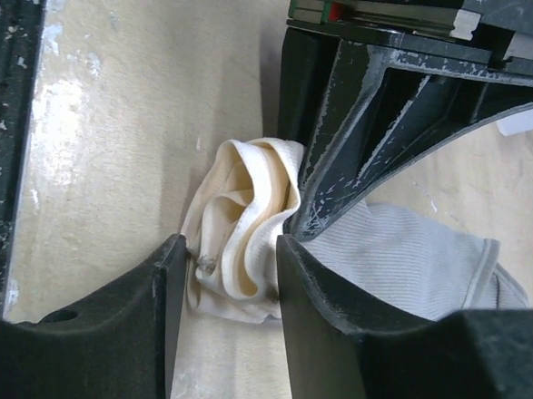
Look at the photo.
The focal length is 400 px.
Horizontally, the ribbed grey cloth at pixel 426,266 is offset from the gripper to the right.
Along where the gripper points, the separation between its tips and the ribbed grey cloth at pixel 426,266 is 35 mm.
